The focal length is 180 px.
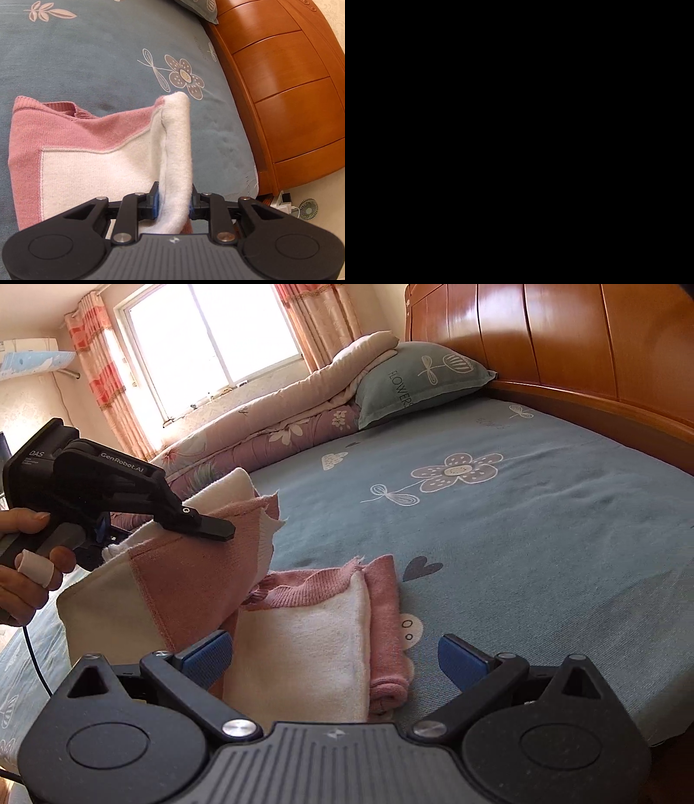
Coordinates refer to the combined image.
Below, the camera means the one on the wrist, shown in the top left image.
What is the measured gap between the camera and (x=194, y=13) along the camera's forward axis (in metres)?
0.79

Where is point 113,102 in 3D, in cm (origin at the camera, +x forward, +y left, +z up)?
(28.6, 10.1, 6.5)

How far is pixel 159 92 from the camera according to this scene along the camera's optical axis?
384 millimetres

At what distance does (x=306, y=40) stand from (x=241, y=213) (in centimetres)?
88.0

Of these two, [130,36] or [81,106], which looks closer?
[81,106]

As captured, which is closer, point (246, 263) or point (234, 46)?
point (246, 263)

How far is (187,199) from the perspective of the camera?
0.11 meters

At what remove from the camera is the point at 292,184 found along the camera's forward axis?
0.57 meters

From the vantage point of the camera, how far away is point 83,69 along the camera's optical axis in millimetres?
258

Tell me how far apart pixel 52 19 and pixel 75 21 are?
0.05 meters

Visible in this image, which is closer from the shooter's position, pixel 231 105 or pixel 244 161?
pixel 244 161

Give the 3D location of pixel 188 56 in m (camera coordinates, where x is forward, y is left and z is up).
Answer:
(0.551, -0.052, 0.284)

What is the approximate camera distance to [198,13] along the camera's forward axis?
71.7 cm

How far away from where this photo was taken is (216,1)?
74.4 centimetres

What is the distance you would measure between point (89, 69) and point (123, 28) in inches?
7.13

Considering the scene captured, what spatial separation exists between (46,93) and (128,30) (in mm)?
278

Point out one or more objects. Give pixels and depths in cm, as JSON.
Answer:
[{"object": "pink-and-white sweater", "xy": [93, 155], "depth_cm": 16.3}]

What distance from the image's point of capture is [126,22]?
0.38 m
